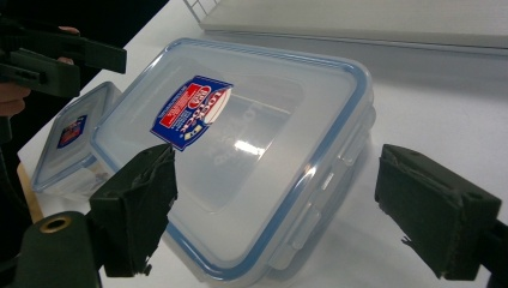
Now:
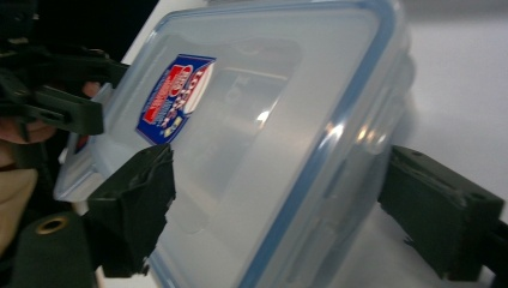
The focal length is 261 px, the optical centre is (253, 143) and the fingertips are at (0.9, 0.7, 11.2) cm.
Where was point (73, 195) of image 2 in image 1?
[53, 187]
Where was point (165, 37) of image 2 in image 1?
[179, 58]
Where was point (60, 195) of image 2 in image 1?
[38, 186]
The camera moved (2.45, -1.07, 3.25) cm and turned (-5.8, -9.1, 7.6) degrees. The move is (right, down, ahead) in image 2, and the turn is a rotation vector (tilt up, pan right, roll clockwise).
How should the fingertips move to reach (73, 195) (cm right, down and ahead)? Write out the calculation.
In image 1: (53, 187)
Lens distortion: small
Corrected for the turn = (53, 187) rotated by (5.8, 9.1, -7.6) degrees = (119, 178)
Shift in x = 119 − 73 = 46 px
Pixels from centre = 119 − 253 = -134 px
Depth = (focal length × move right − pixels from centre × move ahead) ÷ shift = (261 × 2.45 − (-134) × 3.25) ÷ 46 = (639.45 − (-435.5)) ÷ 46 = 1074.95 ÷ 46 = 23.4 cm
Right of the camera = (x − centre x) × depth ÷ focal length = (73 − 253) × 23.4 ÷ 261 = -16.1 cm
Down from the camera = (y − centre y) × depth ÷ focal length = (195 − 143) × 23.4 ÷ 261 = 4.7 cm
Offset = (right, down, depth) − fingertips = (-16.1, 4.7, 23.4) − (0.9, 0.7, 11.2) = (-17.0, 4.0, 12.2) cm
If I closed now, would that point be between the fingertips? no
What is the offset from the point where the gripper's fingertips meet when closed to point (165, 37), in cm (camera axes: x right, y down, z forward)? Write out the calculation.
In image 1: (179, 58)
Lens distortion: small
Corrected for the turn = (179, 58) rotated by (5.8, 9.1, -7.6) degrees = (208, 39)
Shift in x = 208 − 165 = 43 px
Pixels from centre = 208 − 253 = -45 px
Depth = (focal length × move right − pixels from centre × move ahead) ÷ shift = (261 × 2.45 − (-45) × 3.25) ÷ 43 = (639.45 − (-146.25)) ÷ 43 = 785.7 ÷ 43 = 18.3 cm
Right of the camera = (x − centre x) × depth ÷ focal length = (165 − 253) × 18.3 ÷ 261 = -6.2 cm
Down from the camera = (y − centre y) × depth ÷ focal length = (37 − 143) × 18.3 ÷ 261 = -7.4 cm
Offset = (right, down, depth) − fingertips = (-6.2, -7.4, 18.3) − (0.9, 0.7, 11.2) = (-7.1, -8.1, 7.1) cm
If I closed now, would that point be between the fingertips? no
